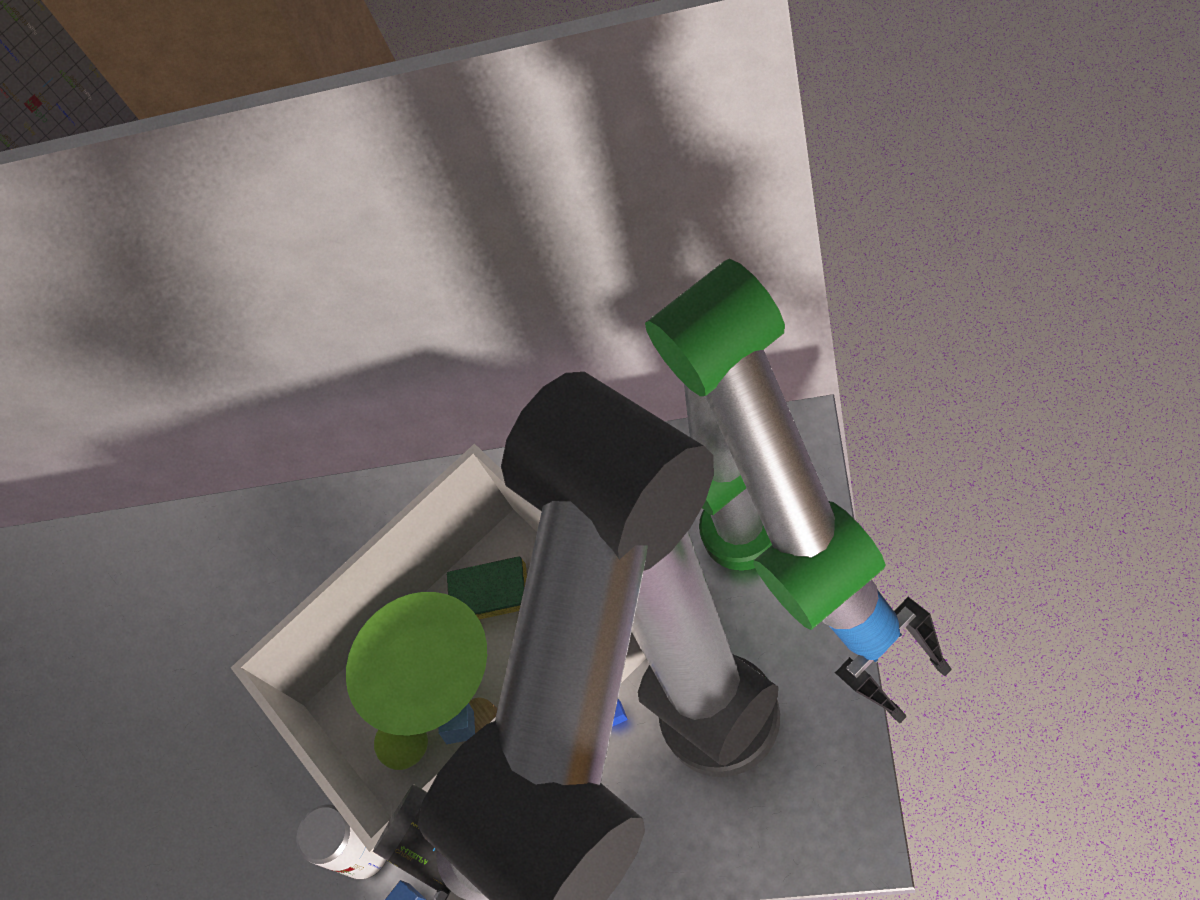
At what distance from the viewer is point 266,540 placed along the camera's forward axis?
5.591 feet

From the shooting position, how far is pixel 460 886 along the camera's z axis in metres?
0.94

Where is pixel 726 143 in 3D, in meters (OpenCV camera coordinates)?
(0.141, -0.342, 1.319)

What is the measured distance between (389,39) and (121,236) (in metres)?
2.20

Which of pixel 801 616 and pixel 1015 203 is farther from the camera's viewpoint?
pixel 1015 203

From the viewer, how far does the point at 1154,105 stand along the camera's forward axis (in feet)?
8.76

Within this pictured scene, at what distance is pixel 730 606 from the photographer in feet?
4.88

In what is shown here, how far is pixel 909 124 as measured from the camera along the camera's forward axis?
281.2 cm

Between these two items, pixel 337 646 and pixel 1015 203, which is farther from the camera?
pixel 1015 203

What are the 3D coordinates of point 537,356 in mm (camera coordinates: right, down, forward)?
(-89, -133, 1677)

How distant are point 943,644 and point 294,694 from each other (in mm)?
1251

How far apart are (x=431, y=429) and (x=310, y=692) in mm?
470

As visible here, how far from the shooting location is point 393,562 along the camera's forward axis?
4.942 feet

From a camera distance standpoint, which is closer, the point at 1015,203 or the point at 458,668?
the point at 458,668

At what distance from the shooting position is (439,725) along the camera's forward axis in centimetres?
140.4

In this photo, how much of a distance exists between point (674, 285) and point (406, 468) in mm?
475

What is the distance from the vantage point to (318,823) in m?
1.36
